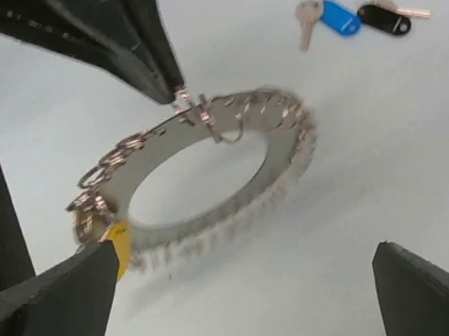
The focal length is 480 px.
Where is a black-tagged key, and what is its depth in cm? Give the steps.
Position in the image: (374, 17)
Edges: (359, 9), (408, 30)
Size in the image = sqrt((408 - 359)^2 + (30 - 9)^2) = 53 px
Real size ≈ 4.7 cm
Depth = focal length * real size / size in the image = 480 * 4.7 / 53 = 42.6 cm
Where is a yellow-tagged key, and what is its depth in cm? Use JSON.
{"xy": [122, 229], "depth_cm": 23.1}
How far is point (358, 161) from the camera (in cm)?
37.2
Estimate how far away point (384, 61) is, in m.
0.402
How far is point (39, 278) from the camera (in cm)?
11.0
